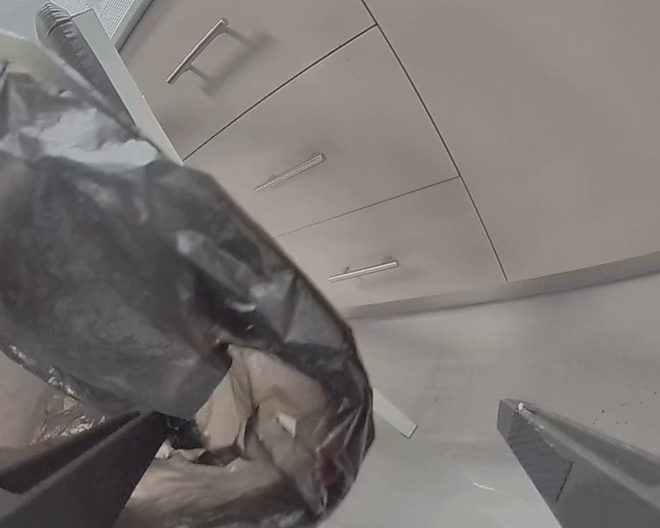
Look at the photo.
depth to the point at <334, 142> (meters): 0.476
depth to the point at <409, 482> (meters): 0.518
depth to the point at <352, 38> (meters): 0.358
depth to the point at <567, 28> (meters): 0.267
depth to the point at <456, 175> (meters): 0.445
